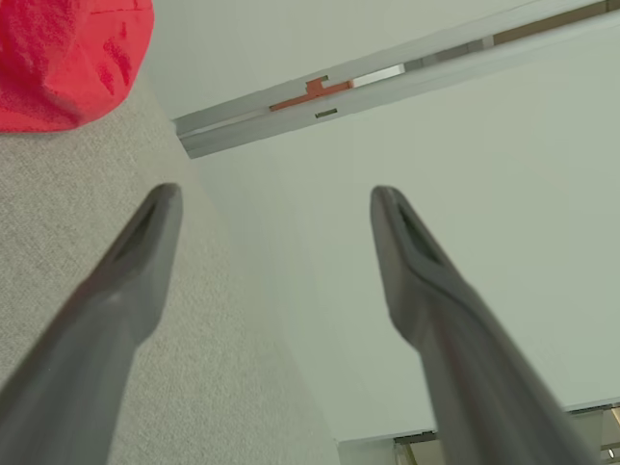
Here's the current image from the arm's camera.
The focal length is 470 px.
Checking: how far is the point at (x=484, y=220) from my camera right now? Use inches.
Roughly 34.8 in.
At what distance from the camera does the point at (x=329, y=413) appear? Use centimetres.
Roughly 121.9 cm.
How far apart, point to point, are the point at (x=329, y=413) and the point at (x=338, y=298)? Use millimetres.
Roughly 392 mm.
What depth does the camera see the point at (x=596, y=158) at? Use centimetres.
Roughly 82.4 cm.
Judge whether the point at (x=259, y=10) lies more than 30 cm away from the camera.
Yes.
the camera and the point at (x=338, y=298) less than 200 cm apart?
Yes.
